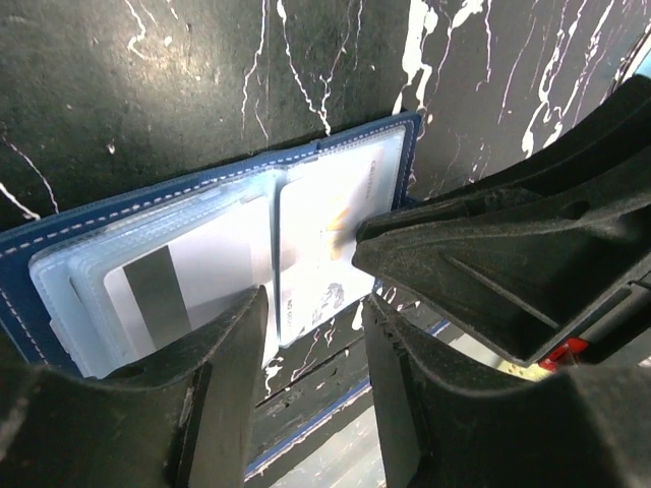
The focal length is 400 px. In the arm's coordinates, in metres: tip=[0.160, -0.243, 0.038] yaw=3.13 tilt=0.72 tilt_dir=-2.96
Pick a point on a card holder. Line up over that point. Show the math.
Card holder: pixel (114, 277)
Going straight down, the gripper lands at: (284, 270)
Gap right in the picture ≈ -0.055 m
Gap up in the picture ≈ 0.037 m
Picture right, in the arm's axes = (cos(yaw), sin(yaw)) = (cos(3.13), sin(3.13)) = (-1.000, 0.012)
Picture up, in the arm's axes = (-sin(yaw), cos(yaw)) = (-0.012, -1.000)
Move = gap right · picture right + gap up · picture up = -0.055 · (-1.000, 0.012) + 0.037 · (-0.012, -1.000) = (0.055, -0.038) m
Goal = tip + move = (0.160, -0.243) + (0.055, -0.038) = (0.215, -0.281) m
Distance to move = √(0.055² + (-0.038)²) = 0.067 m
Already lined up (within 0.02 m)? 0.067 ≥ 0.02, so no
